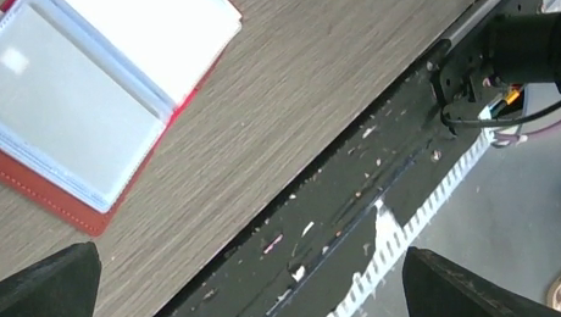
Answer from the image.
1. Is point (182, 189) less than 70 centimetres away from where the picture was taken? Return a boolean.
true
